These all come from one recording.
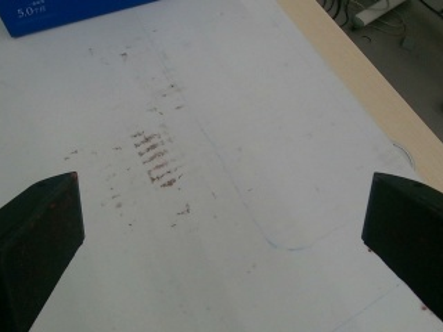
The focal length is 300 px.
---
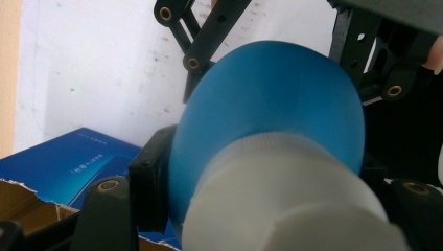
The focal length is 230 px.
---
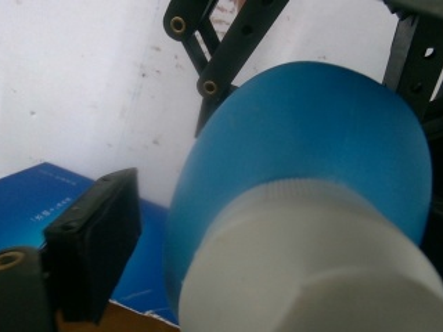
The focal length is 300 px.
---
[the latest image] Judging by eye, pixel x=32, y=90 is 35.2 centimetres from the camera.
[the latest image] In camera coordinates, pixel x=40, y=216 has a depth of 27.8 centimetres.
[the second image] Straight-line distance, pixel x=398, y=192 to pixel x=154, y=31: 33.0 centimetres.
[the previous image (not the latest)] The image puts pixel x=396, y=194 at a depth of 6.8 centimetres.
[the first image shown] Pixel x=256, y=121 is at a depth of 36.1 centimetres.
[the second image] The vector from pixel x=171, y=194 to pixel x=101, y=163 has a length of 25.8 centimetres.
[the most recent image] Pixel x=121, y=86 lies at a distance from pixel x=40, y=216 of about 16.1 centimetres.
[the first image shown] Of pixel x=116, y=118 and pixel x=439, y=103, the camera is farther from pixel x=439, y=103.
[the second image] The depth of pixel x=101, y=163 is 30.1 centimetres.
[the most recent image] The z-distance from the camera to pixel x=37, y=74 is 34.5 centimetres.
